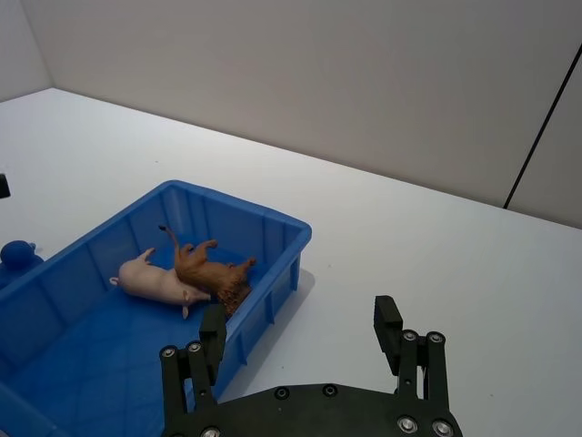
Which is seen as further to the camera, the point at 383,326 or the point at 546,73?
the point at 546,73

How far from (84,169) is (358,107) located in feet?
1.41

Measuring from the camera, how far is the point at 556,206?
46.2 centimetres

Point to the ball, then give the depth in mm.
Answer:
[17, 253], 352 mm

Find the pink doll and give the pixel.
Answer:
[154,280]

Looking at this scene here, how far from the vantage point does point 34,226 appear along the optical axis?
0.45 m

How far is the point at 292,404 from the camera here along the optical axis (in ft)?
0.35

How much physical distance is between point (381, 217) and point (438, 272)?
107mm

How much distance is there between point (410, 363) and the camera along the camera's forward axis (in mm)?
139

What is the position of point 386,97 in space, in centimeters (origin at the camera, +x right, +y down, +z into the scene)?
(13.3, -16.7, 49.1)

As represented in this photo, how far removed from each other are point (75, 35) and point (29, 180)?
355 millimetres

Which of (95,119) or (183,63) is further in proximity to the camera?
(95,119)

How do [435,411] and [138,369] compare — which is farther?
[138,369]

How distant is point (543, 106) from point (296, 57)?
1.058 feet

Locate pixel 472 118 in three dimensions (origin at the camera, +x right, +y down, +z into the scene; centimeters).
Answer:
(23.4, -12.8, 45.4)

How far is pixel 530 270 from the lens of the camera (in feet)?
1.31

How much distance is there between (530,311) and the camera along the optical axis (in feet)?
1.16

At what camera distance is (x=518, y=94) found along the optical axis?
416mm

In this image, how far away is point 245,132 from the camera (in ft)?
2.09
